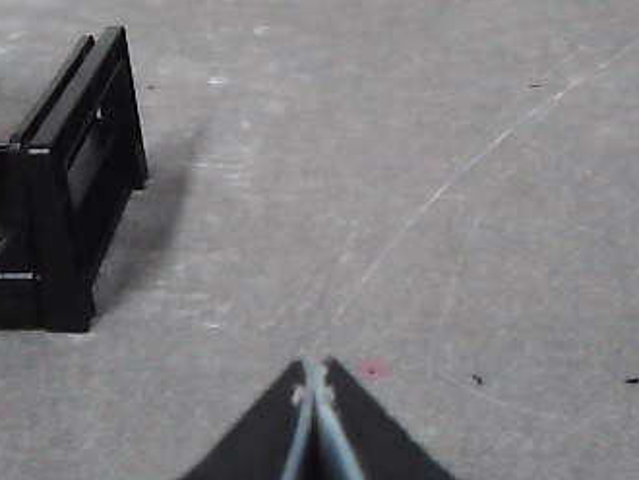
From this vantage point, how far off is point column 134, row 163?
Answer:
41.7 cm
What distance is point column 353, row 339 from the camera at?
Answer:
32.5 cm
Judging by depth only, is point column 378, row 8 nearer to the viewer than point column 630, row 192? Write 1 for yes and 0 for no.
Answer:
0
